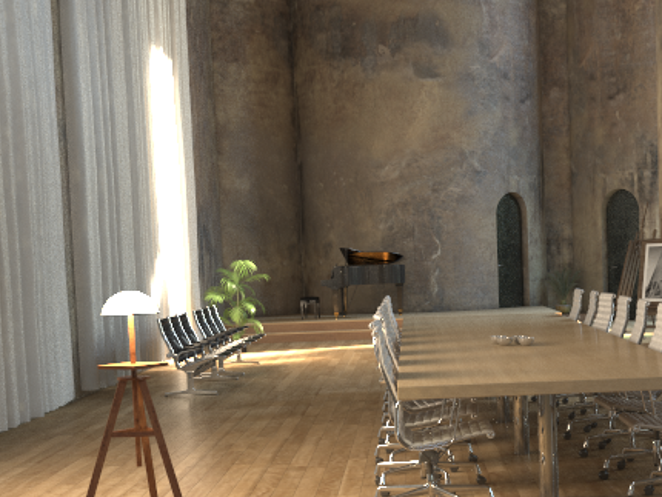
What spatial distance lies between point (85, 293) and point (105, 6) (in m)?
3.60

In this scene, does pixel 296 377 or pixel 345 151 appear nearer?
pixel 296 377

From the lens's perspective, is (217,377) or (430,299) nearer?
(217,377)

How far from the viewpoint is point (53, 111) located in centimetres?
1372

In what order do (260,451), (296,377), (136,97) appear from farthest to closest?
(136,97) > (296,377) > (260,451)

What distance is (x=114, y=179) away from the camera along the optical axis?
16369 mm

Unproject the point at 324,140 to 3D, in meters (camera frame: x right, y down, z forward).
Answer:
(-0.11, -2.09, 27.09)

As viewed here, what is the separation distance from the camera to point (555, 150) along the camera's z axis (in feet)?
91.8

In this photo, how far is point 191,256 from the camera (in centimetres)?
2164

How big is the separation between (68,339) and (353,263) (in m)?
12.2

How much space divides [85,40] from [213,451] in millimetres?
6579

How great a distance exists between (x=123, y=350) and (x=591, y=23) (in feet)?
47.1

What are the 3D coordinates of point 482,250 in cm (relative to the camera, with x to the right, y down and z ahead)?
(296, 3, 2633)

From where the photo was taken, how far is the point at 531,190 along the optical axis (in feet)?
89.3

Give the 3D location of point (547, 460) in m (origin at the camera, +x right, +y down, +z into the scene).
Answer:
(1.20, 1.18, 7.40)

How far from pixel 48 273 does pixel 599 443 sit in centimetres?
606

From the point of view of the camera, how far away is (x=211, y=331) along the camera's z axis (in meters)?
17.8

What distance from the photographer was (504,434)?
10.3m

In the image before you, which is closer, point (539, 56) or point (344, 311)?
point (344, 311)

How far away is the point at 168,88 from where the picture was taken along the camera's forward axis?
20.5 m

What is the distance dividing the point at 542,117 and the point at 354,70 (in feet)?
13.8

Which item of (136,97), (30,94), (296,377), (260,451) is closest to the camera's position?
(260,451)

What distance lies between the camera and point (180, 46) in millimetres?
21772
